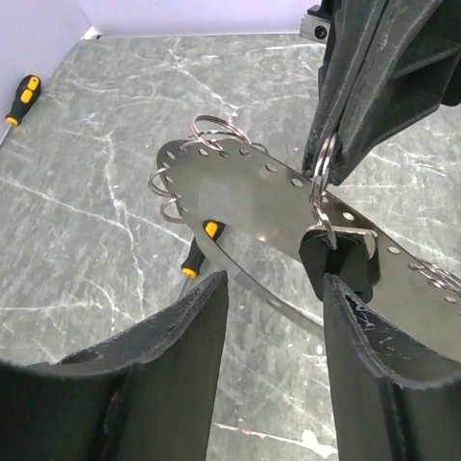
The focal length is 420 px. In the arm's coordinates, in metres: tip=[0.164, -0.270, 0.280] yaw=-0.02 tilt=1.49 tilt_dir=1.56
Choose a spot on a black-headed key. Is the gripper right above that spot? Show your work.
Black-headed key: at (337, 268)
Going straight down, the gripper lands at: (336, 422)
Gap right in the image ≈ 0.023 m
Gap up in the image ≈ -0.005 m (measured parallel to the ground, though from here the point appears above the landing spot)
Image right, in the arm's axes = (cos(yaw), sin(yaw)) = (cos(-0.02), sin(-0.02)) = (1.000, -0.020)
Image up, in the arm's axes = (-sin(yaw), cos(yaw)) = (0.020, 1.000)
Move = gap right × image right + gap up × image up = 0.023 × (1.000, -0.020) + (-0.005) × (0.020, 1.000) = (0.023, -0.005) m
New position = tip + move = (0.164, -0.270) + (0.023, -0.005) = (0.187, -0.275) m
Distance to move = √(0.023² + (-0.005)²) = 0.024 m
Lined up (within 0.02 m)? 0.024 ≥ 0.02, so no
